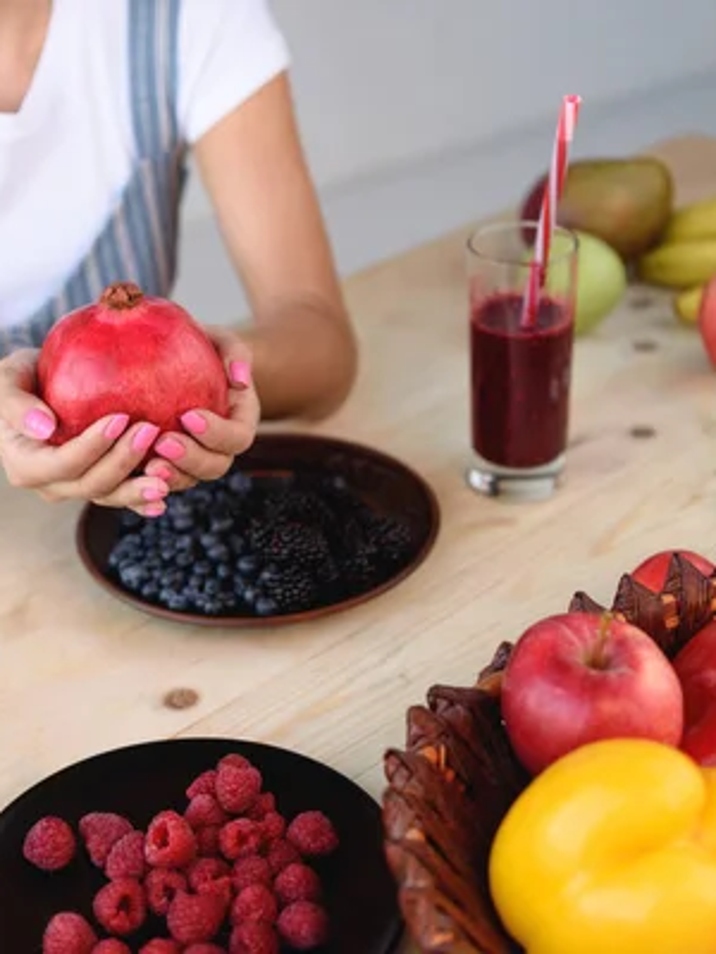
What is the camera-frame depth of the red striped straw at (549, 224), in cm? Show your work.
Edges: (573, 95), (525, 327)
Physical size across the view: about 18.4 cm
Size in the image = sqrt((573 - 525)^2 + (327 - 95)^2) = 237 px
Focal length: about 1530 px
Distance from the camera = focal length * physical size / size in the image = 1530 * 18.4 / 237 = 118.8 cm
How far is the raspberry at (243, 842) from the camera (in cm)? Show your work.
Edges: (217, 839), (263, 839)
Physical size across the view: about 2.6 cm
Size in the image = 263 - 217 = 46 px
Distance from the camera = focal length * physical size / size in the image = 1530 * 2.6 / 46 = 86.5 cm
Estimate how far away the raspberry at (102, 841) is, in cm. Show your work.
Edges: (127, 818), (90, 859)
Physical size across the view: about 3.3 cm
Size in the image = sqrt((127 - 90)^2 + (859 - 818)^2) = 55 px
Distance from the camera = focal length * physical size / size in the image = 1530 * 3.3 / 55 = 91.8 cm
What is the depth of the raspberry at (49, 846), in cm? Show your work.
Edges: (49, 815), (49, 871)
Physical size across the view: about 3.3 cm
Size in the image = 871 - 815 = 56 px
Distance from the camera = focal length * physical size / size in the image = 1530 * 3.3 / 56 = 90.2 cm
